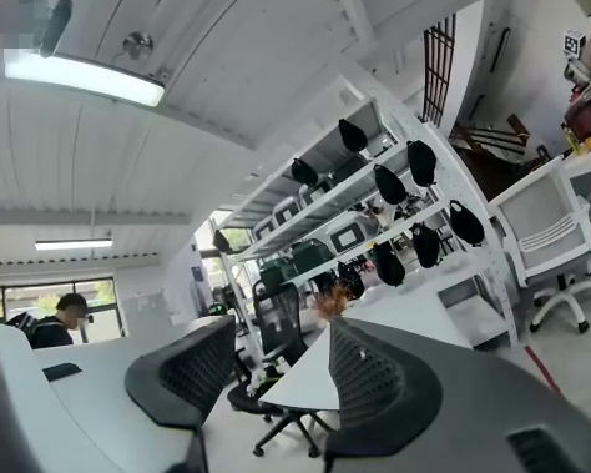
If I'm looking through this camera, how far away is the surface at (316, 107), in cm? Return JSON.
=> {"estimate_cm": 199.6}
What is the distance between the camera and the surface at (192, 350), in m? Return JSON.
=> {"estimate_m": 0.061}
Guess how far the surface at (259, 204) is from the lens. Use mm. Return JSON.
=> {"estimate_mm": 1891}
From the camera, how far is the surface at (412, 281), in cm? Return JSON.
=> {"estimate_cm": 126.0}
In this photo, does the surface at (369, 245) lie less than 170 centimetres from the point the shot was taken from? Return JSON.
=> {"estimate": true}
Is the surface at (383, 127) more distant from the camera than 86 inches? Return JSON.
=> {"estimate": false}
